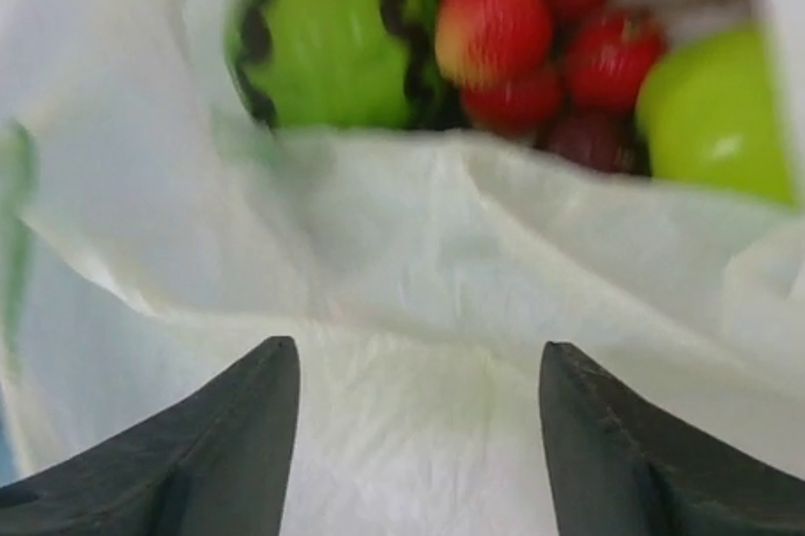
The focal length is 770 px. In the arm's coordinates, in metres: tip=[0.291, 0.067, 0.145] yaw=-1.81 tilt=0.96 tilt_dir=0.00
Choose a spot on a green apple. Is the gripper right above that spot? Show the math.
Green apple: at (722, 110)
Where the gripper would land: (489, 339)
Offset right in the image ≈ 0.060 m
Offset up in the image ≈ 0.062 m
Image right, in the arm's axes = (cos(yaw), sin(yaw)) = (cos(-1.81), sin(-1.81)) = (-0.237, -0.972)
Image up, in the arm's axes = (-sin(yaw), cos(yaw)) = (0.972, -0.237)
Move = offset right * image right + offset up * image up = 0.060 * (-0.237, -0.972) + 0.062 * (0.972, -0.237) = (0.046, -0.073) m
New position = tip + move = (0.291, 0.067) + (0.046, -0.073) = (0.337, -0.006) m
Length of the move = sqrt(0.046^2 + (-0.073)^2) = 0.086 m
Lined up (within 0.02 m)? 0.086 >= 0.02, so no
